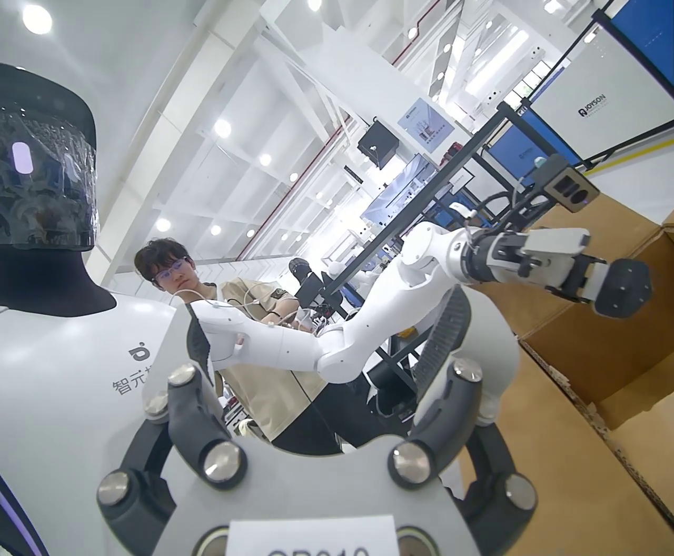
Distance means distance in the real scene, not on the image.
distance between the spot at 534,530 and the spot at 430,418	7.7 inches.
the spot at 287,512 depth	1.9 inches.
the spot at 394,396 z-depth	60.0 inches.
